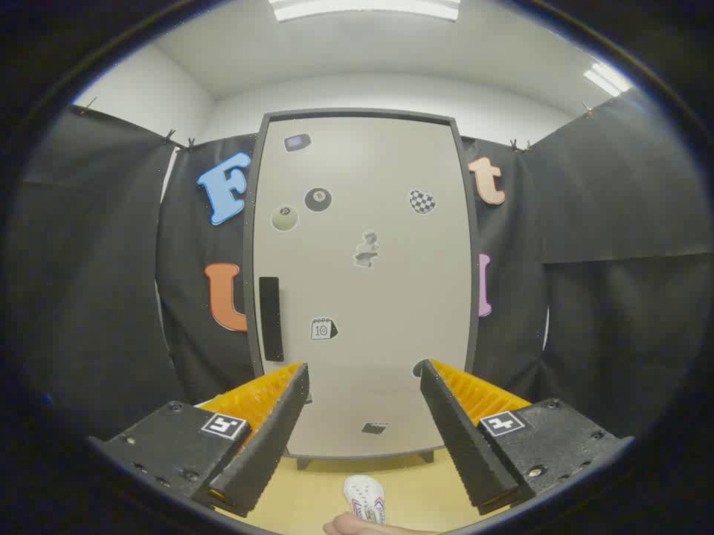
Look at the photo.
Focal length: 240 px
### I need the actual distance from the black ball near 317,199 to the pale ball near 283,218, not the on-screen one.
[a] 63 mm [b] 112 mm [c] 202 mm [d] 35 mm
a

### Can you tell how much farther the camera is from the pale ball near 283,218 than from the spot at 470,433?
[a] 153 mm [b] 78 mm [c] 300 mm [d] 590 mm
c

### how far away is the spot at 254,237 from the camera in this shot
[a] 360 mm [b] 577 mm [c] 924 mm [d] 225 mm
a

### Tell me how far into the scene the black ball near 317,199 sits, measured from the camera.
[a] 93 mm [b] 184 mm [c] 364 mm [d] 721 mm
c

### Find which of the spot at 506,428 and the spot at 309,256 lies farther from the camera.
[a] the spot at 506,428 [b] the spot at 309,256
b

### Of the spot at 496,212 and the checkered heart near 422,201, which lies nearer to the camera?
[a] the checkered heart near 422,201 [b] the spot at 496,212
a

